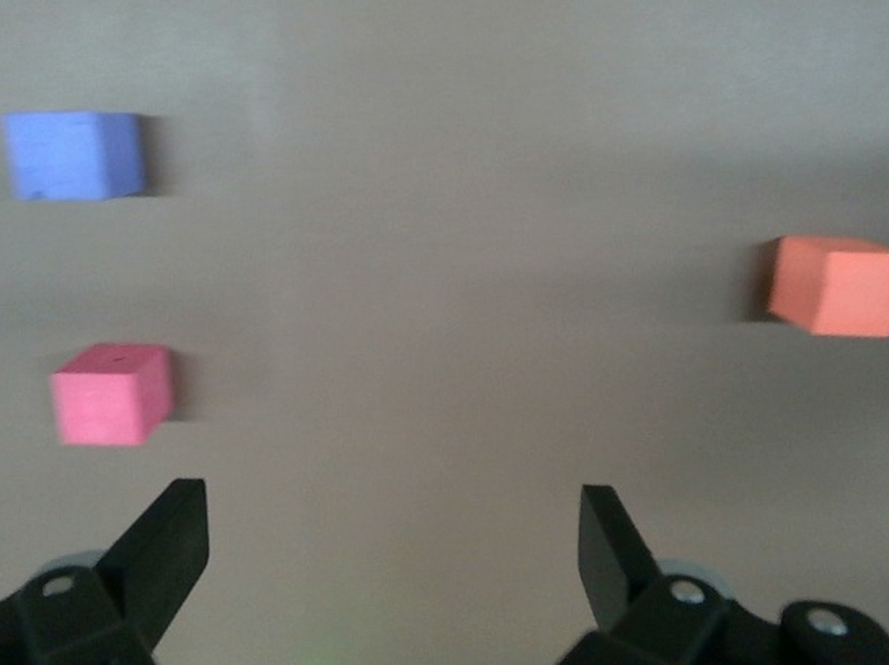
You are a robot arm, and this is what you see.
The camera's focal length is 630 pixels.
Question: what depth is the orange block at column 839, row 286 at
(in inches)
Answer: The depth is 17.6 inches.

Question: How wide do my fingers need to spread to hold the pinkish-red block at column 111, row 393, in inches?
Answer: 3.6 inches or so.

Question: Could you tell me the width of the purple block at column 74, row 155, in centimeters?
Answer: I'd put it at 6.0 centimeters.

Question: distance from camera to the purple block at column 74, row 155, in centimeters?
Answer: 42.4 centimeters.

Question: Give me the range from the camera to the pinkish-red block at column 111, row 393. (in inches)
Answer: Roughly 18.4 inches.

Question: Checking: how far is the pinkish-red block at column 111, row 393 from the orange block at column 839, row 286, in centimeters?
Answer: Close to 53.6 centimeters.

